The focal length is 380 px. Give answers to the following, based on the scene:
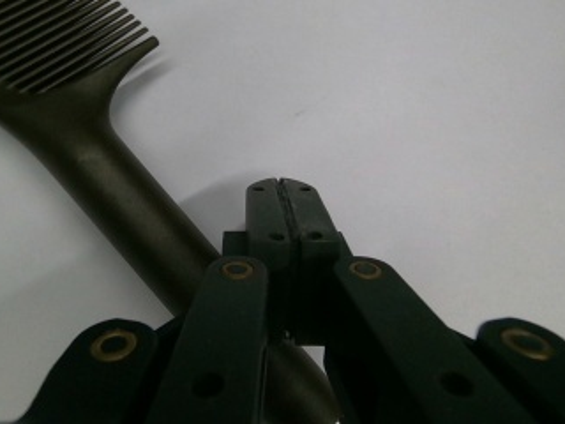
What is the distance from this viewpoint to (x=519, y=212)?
0.148m

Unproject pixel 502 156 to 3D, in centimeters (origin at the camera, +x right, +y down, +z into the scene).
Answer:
(8.2, -2.1, 14.9)

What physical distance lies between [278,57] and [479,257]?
0.319 ft

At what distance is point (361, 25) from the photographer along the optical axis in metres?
0.137

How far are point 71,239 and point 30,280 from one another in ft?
0.046

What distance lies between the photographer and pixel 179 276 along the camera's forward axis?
0.283ft

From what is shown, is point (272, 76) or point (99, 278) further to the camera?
point (272, 76)

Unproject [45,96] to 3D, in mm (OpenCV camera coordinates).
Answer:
(-59, -29, 90)

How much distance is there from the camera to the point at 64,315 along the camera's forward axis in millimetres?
93

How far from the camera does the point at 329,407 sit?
86 millimetres

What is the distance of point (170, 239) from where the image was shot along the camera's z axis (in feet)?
0.298

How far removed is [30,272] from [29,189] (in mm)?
22

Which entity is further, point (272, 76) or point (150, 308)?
point (272, 76)

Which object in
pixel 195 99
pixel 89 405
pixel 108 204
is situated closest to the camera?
pixel 89 405

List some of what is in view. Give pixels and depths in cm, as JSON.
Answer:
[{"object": "comb", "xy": [80, 159], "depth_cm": 8.8}]

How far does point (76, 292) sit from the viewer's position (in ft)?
0.312

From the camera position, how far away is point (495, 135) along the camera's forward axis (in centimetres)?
15.0

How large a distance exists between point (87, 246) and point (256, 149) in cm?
5.6
